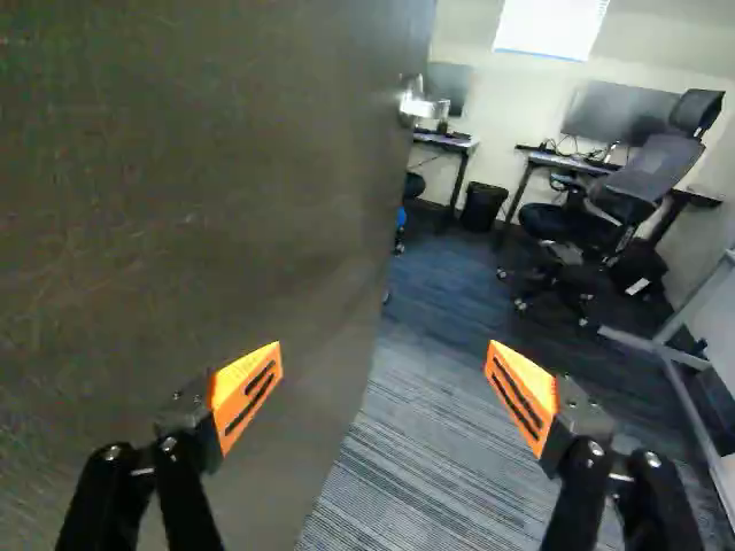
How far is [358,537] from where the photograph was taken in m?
0.75

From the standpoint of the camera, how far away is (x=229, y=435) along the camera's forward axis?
0.425ft

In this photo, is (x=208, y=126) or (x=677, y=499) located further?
(x=208, y=126)

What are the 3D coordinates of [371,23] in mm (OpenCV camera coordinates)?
(-6, -279, 285)

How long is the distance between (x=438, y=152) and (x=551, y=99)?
1.00 meters

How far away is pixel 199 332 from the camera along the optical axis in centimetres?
20.4

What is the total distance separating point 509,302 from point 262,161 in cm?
183.6

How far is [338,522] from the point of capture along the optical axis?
2.527 feet

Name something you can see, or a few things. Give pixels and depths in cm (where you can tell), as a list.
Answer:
- metal-framed board (714, 319)
- dark door (195, 231): 17.4 cm
- bin (484, 207): 261.7 cm
- office chair (626, 184)

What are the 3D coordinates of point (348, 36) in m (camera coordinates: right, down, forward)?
(-0.027, -0.238, 0.255)

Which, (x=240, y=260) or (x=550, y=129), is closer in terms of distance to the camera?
(x=240, y=260)

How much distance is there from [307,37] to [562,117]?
279.9 centimetres

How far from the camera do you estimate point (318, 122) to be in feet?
0.84

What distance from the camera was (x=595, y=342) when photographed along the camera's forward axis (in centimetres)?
154.1

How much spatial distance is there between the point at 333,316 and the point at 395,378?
2.702 feet

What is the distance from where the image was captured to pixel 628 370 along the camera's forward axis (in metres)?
1.39

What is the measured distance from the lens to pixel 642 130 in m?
1.94
